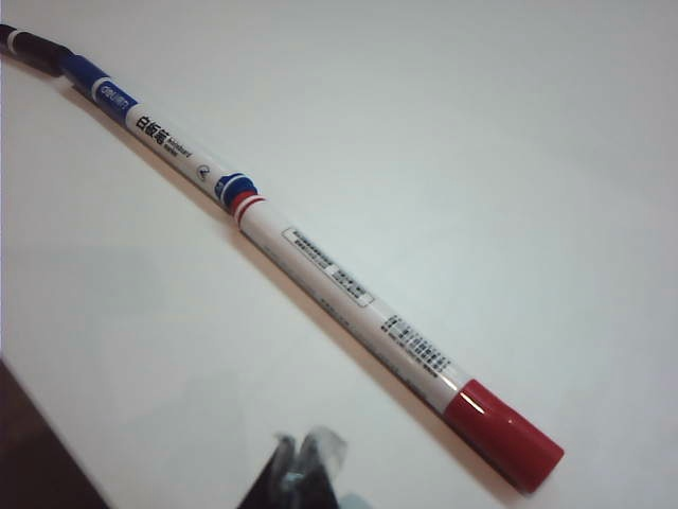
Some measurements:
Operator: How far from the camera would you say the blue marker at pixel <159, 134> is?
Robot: Approximately 21.7 centimetres.
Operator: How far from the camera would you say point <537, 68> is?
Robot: Approximately 27.5 centimetres.
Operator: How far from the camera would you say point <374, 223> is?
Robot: Approximately 20.3 centimetres.
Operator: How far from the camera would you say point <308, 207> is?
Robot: Approximately 20.8 centimetres.
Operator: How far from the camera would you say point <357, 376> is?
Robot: Approximately 16.0 centimetres.
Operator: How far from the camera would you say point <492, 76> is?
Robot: Approximately 27.0 centimetres.
